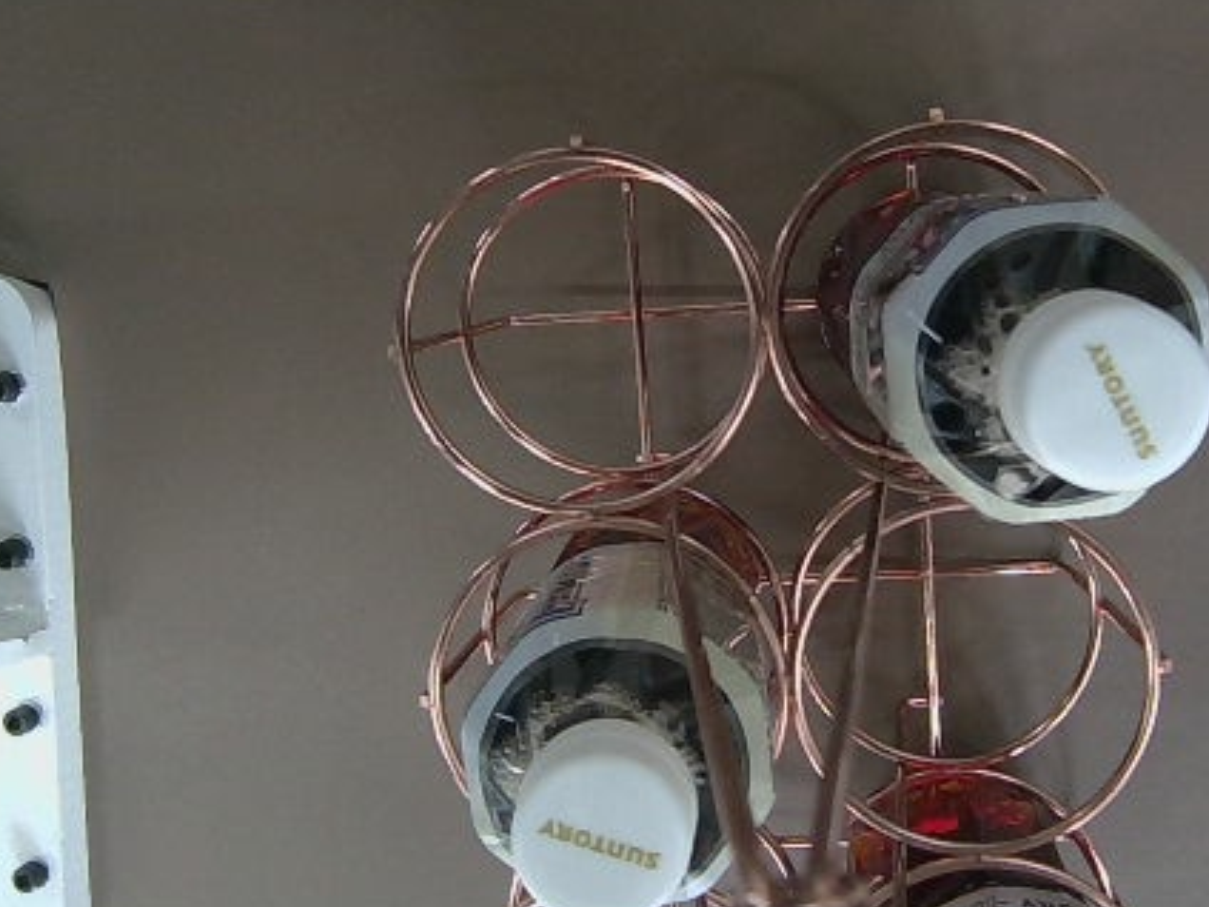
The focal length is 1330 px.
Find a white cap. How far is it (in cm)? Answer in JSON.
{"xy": [605, 808], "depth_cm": 22.2}
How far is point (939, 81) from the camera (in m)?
0.41
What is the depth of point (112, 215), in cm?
46.7
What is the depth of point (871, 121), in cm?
41.6
